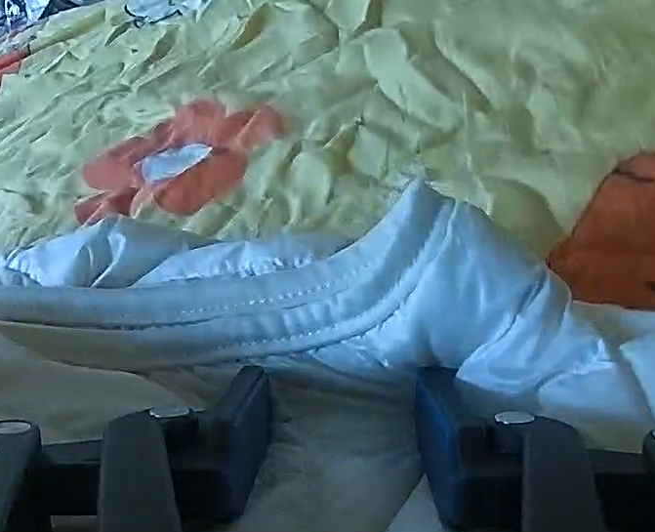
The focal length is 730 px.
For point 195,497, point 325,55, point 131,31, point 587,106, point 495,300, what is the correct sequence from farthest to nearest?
1. point 131,31
2. point 325,55
3. point 587,106
4. point 495,300
5. point 195,497

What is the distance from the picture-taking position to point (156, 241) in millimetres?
174

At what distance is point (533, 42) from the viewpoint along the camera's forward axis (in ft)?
1.02

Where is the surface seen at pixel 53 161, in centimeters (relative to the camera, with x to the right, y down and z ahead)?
(-14.2, -5.2, 35.4)

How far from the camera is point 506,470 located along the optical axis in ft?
0.30

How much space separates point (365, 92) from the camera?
12.38 inches

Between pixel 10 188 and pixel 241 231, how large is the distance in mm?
164

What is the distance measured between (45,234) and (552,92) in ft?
0.70

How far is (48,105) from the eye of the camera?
1.413 ft

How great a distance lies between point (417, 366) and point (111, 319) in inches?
2.66

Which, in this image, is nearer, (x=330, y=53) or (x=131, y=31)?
(x=330, y=53)

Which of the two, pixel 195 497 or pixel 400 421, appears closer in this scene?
pixel 195 497

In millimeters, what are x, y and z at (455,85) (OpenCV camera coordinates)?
(53, -75, 294)

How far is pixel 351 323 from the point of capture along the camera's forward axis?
0.458 feet

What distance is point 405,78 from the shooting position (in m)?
0.31

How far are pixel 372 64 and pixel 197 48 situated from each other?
0.490 feet

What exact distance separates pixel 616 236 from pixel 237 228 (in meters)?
0.13

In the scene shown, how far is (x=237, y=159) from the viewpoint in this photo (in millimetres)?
294

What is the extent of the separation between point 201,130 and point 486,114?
0.439 feet

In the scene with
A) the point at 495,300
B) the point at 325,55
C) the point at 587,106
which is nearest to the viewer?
the point at 495,300

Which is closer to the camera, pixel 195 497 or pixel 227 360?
pixel 195 497

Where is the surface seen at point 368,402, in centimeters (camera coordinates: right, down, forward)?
(0.8, 2.6, 13.5)

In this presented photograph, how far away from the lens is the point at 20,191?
1.108ft
